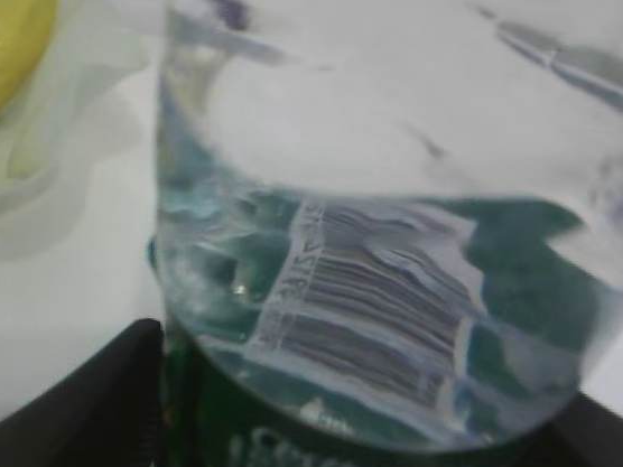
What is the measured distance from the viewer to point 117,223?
7.73 inches

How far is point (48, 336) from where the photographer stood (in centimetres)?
15.8

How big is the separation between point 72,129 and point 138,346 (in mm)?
163

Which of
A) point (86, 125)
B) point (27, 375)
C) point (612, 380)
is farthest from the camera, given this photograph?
point (86, 125)

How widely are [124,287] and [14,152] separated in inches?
2.73

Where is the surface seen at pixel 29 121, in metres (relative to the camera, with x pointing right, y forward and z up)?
(-0.104, 0.202, 0.042)

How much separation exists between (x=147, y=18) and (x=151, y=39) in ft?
0.100

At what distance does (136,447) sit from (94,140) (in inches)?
6.30

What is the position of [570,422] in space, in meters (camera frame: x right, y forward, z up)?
(0.036, 0.080, -0.027)

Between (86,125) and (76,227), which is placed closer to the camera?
(76,227)

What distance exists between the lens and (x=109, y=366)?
96 millimetres

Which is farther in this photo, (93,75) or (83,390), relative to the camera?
(93,75)

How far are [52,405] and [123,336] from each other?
0.97 inches

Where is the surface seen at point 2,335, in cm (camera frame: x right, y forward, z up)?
(-8.6, 15.5, -2.8)

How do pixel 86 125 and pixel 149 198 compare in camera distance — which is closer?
pixel 149 198

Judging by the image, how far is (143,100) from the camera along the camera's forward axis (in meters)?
0.265

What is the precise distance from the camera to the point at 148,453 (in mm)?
111

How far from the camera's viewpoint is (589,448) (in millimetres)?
74

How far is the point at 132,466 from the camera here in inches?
4.04

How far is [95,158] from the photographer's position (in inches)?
8.66

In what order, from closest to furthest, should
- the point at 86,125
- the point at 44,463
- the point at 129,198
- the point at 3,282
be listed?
1. the point at 44,463
2. the point at 3,282
3. the point at 129,198
4. the point at 86,125

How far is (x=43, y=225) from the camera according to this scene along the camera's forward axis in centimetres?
18.8
